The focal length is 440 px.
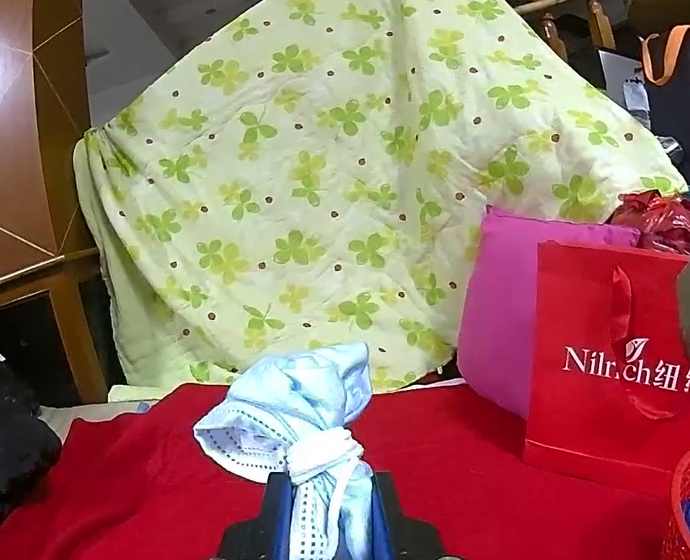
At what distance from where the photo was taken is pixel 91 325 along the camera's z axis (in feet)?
3.40

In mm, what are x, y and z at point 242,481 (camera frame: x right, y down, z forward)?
(-170, 329, 662)

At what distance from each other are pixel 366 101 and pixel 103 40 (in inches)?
125.33

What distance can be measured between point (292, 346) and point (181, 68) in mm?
864

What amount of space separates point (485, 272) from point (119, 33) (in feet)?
12.06

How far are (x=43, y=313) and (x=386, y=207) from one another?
3.075 feet

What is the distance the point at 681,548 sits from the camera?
0.853 feet

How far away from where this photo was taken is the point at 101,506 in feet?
1.89

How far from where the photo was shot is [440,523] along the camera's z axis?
0.50m

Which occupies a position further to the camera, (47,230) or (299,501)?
(47,230)

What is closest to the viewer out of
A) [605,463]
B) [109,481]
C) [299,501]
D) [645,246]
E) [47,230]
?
[299,501]

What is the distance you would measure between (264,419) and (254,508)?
56.3cm

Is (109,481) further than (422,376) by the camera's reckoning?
No

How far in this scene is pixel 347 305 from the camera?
113.4 cm

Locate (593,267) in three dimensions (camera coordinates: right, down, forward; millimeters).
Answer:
(313, -30, 499)

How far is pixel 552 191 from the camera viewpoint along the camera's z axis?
80.1cm

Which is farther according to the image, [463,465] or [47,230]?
[47,230]

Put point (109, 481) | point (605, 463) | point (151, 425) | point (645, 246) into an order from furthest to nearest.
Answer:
point (151, 425), point (109, 481), point (645, 246), point (605, 463)

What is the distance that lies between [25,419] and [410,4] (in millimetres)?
1352

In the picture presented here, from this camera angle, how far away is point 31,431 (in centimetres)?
64.3

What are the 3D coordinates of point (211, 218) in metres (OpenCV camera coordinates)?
(-0.347, -0.172, 1.130)

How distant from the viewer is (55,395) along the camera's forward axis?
969 mm

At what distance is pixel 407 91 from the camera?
1074mm
